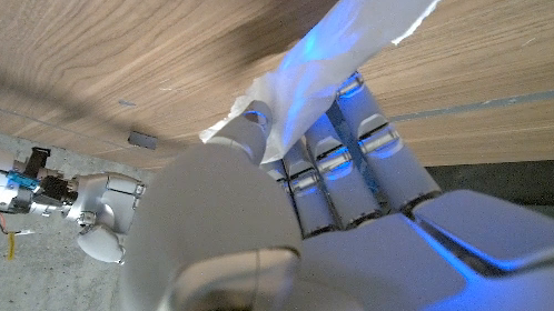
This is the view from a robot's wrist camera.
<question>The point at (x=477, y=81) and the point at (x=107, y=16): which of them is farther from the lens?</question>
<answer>I think the point at (x=477, y=81).</answer>
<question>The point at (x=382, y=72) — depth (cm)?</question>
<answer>Estimated at 26.2 cm.</answer>
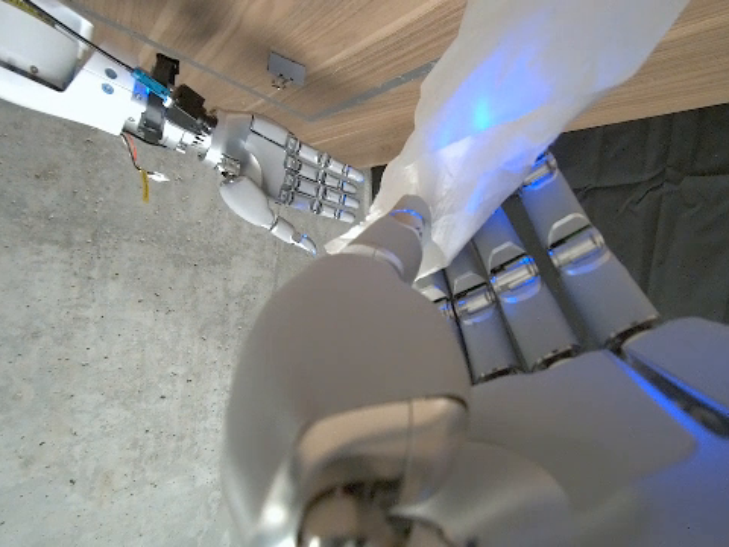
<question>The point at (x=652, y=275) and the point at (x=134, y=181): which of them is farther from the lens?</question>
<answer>I think the point at (x=134, y=181).</answer>
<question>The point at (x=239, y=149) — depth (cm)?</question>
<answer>Estimated at 43.8 cm.</answer>
